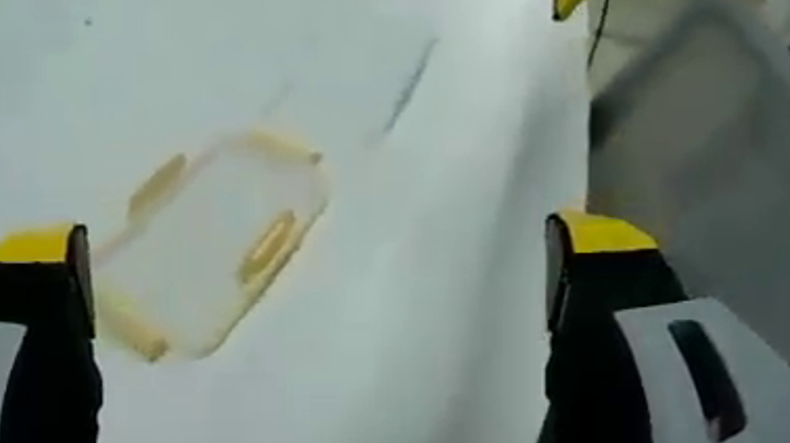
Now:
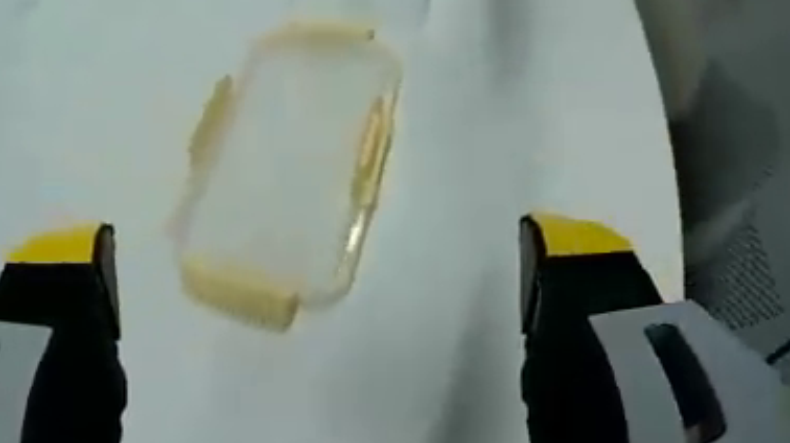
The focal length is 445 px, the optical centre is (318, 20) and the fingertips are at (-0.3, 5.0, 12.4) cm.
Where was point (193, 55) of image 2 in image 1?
[174, 126]
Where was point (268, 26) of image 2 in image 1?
[240, 126]
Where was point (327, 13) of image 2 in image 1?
[290, 130]
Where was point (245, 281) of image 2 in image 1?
[136, 316]
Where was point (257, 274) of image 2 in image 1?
[146, 315]
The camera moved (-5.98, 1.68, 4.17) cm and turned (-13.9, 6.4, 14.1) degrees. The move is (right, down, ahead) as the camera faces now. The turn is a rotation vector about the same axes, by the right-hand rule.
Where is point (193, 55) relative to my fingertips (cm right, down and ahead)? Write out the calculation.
In image 1: (174, 126)
Lens distortion: too large to triangulate
Depth ≈ 32.8 cm
Right of the camera ≈ -9.5 cm
Down from the camera ≈ 2.7 cm
Offset = (right, down, depth) − fingertips = (-9.5, 2.7, 32.8) − (-0.3, 5.0, 12.4) = (-9.2, -2.3, 20.4) cm
Would the fingertips close on that exact spot? no
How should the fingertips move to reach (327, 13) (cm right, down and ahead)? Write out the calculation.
In image 1: (290, 130)
Lens distortion: small
With the camera's turn undone = (290, 130) rotated by (13.9, -6.4, -14.1) degrees = (256, 31)
Shift in x = 256 − 327 = -71 px
Pixels from centre = 256 − 318 = -62 px
Depth = (focal length × move right − pixels from centre × move ahead) / shift = (445 × (-5.98) − (-62) × 4.17) / (-71) = (-2661.1 − (-258.54)) / (-71) = -2402.56 / (-71) = 33.8 cm
Right of the camera = (x − centre x) × depth / focal length = (327 − 318) × 33.8 / 445 = 0.7 cm
Down from the camera = (y − centre y) × depth / focal length = (13 − 20) × 33.8 / 445 = -0.5 cm
Offset = (right, down, depth) − fingertips = (0.7, -0.5, 33.8) − (-0.3, 5.0, 12.4) = (1.0, -5.5, 21.4) cm
Would the fingertips close on that exact spot? no
